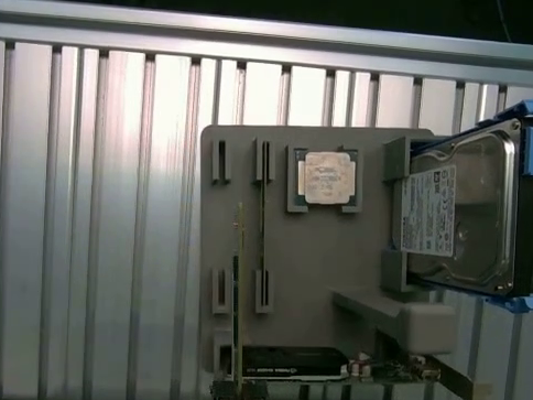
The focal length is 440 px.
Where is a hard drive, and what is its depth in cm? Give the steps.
Position in the image: (469, 228)
Edges: (470, 132), (470, 290)
Span in pixels = 290 − 132 = 158 px
True span ≈ 10.2 cm
Distance from the camera = focal length × true span ÷ span in pixels = 440 × 10.2 ÷ 158 = 28.4 cm
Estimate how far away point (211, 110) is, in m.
0.379
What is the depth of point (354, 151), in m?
0.370
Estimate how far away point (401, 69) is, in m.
0.384
